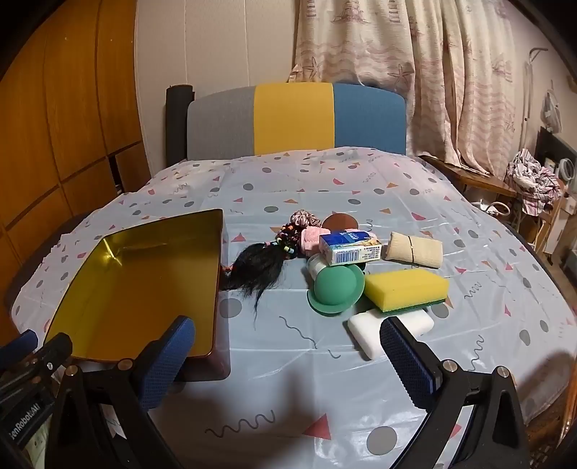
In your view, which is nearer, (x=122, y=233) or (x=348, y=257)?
(x=348, y=257)

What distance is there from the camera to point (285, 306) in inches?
10.63

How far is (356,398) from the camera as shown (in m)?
0.173

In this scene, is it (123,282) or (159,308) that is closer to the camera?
(159,308)

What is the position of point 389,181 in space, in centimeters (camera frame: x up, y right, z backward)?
(20.4, 29.5, -56.8)

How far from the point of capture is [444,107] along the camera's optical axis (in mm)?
747

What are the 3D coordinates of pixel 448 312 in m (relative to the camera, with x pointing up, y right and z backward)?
(-0.086, 0.228, -0.245)

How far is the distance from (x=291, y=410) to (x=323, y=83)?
1.184 meters

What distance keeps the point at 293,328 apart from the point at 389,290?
0.383ft

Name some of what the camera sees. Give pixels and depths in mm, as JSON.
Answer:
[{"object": "pale cloth", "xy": [414, 250], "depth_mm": 321}]

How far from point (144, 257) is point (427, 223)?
1.932 ft

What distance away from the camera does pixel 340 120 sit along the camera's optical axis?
0.878 m

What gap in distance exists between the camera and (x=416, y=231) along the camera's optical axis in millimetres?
405

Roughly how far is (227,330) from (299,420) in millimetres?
124

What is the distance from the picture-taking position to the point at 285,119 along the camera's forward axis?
90.1 cm

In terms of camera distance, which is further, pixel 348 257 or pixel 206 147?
pixel 206 147

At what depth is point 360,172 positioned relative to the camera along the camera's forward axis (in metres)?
0.631

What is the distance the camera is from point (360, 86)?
82.6 cm
